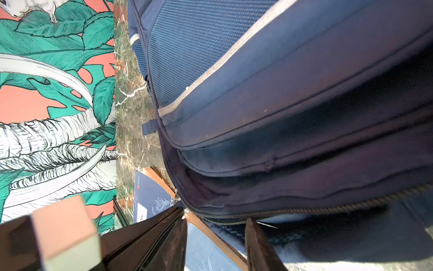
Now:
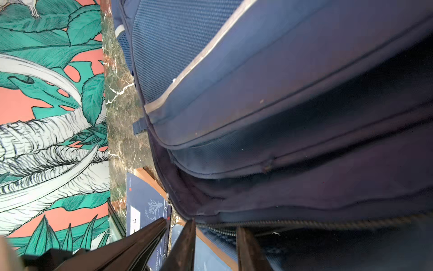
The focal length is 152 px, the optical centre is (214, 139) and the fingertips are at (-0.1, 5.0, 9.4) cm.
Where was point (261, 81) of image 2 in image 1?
[265, 93]
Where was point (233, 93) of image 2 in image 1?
[241, 102]
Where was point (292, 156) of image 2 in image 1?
[291, 157]
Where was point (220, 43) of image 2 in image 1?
[230, 60]
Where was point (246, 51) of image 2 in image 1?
[253, 67]
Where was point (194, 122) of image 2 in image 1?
[204, 125]
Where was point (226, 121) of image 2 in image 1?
[234, 126]
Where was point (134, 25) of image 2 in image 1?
[151, 37]
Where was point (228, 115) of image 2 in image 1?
[236, 121]
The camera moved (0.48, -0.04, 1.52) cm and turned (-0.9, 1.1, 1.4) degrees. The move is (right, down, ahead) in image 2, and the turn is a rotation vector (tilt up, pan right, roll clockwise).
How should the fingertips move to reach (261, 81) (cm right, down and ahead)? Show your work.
Match in image 1: (265, 93)
Lens distortion: small
Without the rotation = (265, 93) rotated by (0.9, -1.1, -1.4) degrees = (261, 89)
Shift in y = 89 - 81 = 8 px, too small to triangulate
Depth by eye: about 8.1 cm
Right of the camera: about 2.5 cm
Down from the camera: about -2.9 cm
From the fingertips = (right, down, depth) - fingertips = (2.5, -2.9, 8.1) - (-0.1, 5.0, 9.4) = (2.6, -7.9, -1.3) cm
Between the fingers? no
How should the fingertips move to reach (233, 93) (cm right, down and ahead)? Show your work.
Match in image 1: (241, 102)
Lens distortion: small
Without the rotation = (241, 102) rotated by (0.9, -1.1, -1.4) degrees = (237, 99)
Shift in y = 99 - 93 = 6 px, too small to triangulate
Depth by eye: about 9.4 cm
Right of the camera = (x - centre x) * depth / focal length = (233 - 214) * 9.4 / 152 = 1.2 cm
Down from the camera = (y - centre y) * depth / focal length = (93 - 139) * 9.4 / 152 = -2.8 cm
From the fingertips = (right, down, depth) - fingertips = (1.2, -2.8, 9.4) - (-0.1, 5.0, 9.4) = (1.3, -7.8, 0.0) cm
Between the fingers? no
